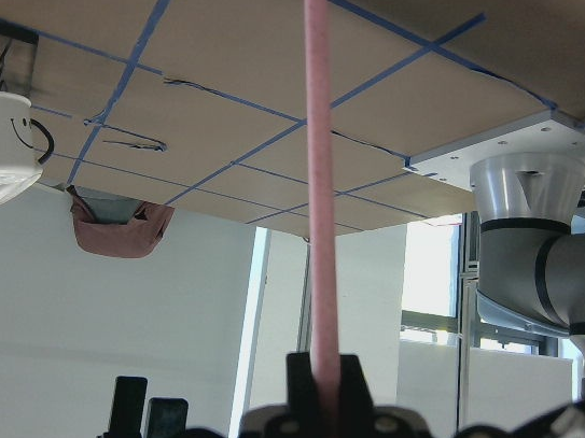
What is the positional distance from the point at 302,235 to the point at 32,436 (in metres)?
1.475

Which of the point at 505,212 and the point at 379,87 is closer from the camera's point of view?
the point at 379,87

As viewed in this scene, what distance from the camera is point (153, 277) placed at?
2.298 meters

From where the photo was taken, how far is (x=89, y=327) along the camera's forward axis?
2.152 m

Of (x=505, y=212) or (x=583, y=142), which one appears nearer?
(x=583, y=142)

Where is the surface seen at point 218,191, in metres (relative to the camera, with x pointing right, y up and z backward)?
(-0.164, 0.062, -1.091)

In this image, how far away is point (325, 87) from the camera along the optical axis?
15.9cm

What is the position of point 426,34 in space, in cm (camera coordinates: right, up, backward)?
(12.5, 17.2, -46.5)

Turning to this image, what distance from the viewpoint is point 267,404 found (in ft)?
0.427

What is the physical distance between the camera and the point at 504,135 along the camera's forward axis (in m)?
0.625

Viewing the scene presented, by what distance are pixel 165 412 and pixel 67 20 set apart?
41.7 cm

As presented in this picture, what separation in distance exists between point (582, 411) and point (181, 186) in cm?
82.7

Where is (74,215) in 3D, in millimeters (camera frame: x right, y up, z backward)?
(-942, 14, -2132)

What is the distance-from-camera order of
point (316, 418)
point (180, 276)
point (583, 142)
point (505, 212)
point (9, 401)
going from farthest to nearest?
point (180, 276), point (9, 401), point (505, 212), point (583, 142), point (316, 418)

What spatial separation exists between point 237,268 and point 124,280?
549mm

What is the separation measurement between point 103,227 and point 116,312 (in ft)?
1.271

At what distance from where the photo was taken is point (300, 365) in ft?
0.475

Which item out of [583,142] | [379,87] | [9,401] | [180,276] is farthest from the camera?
[180,276]

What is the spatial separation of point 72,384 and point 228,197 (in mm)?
1447

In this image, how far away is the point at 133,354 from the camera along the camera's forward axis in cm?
222.4

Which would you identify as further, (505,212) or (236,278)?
(236,278)

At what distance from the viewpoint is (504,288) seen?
2.168 feet

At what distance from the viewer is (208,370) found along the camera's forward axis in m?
2.378
